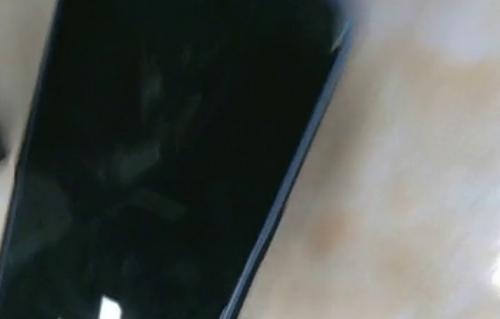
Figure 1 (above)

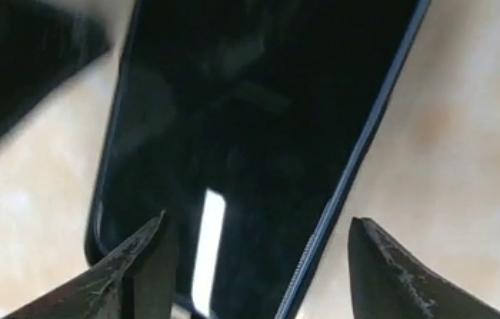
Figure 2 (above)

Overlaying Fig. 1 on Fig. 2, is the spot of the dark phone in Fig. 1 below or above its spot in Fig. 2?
below
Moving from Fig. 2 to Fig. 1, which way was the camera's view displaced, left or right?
right
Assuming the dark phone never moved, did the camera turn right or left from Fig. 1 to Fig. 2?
left
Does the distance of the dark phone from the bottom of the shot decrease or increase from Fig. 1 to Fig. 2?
increase
